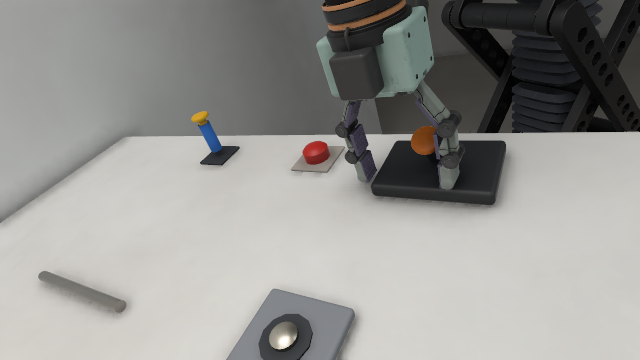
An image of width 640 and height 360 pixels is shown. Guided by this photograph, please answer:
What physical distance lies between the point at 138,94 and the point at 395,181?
67.7cm

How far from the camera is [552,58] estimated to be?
0.74 metres

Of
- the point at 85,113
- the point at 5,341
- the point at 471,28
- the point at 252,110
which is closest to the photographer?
the point at 5,341

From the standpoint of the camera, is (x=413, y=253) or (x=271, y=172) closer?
(x=413, y=253)

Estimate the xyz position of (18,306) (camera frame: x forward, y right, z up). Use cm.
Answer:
(42.5, -34.1, -14.3)

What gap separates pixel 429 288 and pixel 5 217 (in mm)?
706

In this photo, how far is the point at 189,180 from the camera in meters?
0.55

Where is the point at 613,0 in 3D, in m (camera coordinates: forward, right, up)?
(2.305, 1.800, 1.101)

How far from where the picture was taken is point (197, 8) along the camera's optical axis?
37.28 inches

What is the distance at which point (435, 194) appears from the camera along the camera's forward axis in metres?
0.36

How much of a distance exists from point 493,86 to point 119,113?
221.3 cm

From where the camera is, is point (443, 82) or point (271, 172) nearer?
point (271, 172)

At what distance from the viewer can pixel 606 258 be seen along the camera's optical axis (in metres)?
0.27

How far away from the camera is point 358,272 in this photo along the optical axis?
1.058 feet

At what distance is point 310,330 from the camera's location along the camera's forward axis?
276 mm

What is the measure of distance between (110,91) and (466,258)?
764mm

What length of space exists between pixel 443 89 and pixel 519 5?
1.96 m

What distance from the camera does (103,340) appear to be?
345 millimetres

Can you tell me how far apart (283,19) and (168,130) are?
591 millimetres

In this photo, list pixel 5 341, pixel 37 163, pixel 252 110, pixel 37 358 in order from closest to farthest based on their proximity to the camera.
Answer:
pixel 37 358 → pixel 5 341 → pixel 37 163 → pixel 252 110

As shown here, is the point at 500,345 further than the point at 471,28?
No

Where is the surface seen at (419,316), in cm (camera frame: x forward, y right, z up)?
(27.3, 7.2, -9.9)

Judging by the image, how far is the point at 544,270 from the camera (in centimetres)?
27.4
